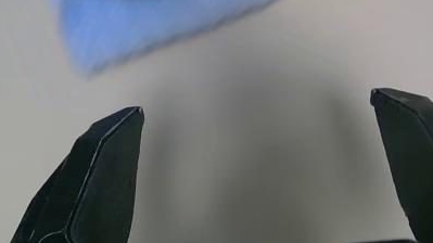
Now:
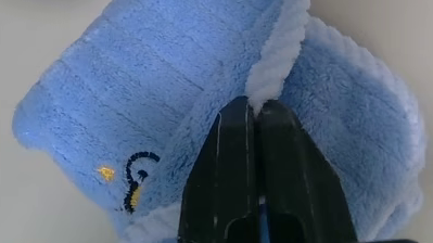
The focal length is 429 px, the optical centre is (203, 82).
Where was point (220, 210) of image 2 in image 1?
on the gripper
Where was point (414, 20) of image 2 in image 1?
out of view
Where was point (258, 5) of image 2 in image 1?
out of view
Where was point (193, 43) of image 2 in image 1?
out of view
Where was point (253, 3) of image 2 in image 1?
out of view
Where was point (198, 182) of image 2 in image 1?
on the gripper
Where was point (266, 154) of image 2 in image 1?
on the gripper
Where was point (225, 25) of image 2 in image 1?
out of view
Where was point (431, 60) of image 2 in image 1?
out of view
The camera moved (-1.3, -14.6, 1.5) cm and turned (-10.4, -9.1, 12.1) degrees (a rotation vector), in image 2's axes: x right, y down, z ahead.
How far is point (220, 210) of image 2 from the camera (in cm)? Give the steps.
Same point in image 1: it moves with the camera, so can't triangulate
Estimated depth: about 8.3 cm
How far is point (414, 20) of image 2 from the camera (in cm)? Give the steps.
Same point in image 1: out of view, so can't triangulate
Estimated depth: about 19.2 cm
